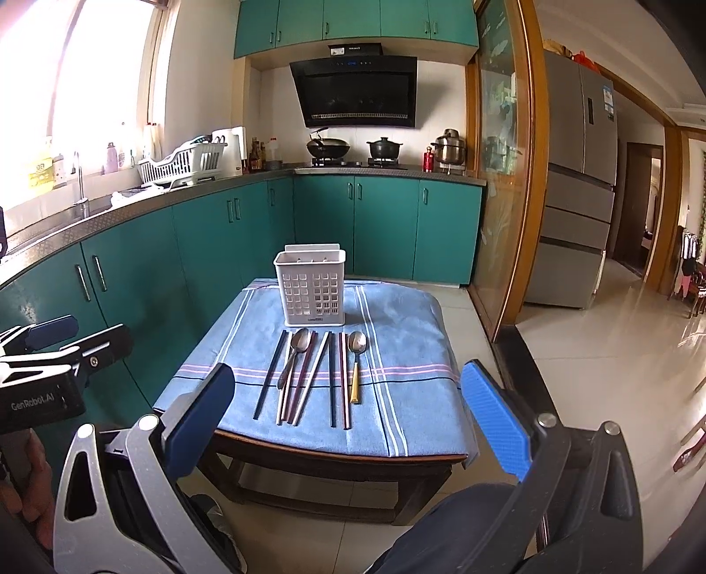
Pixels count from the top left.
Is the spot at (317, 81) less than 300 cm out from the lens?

yes

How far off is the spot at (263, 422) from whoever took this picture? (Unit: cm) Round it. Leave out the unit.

37

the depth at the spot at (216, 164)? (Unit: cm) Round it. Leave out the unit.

103

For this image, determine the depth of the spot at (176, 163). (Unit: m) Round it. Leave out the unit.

0.89

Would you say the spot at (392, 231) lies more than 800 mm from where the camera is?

yes

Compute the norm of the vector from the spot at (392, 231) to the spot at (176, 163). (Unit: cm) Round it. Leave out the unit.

135

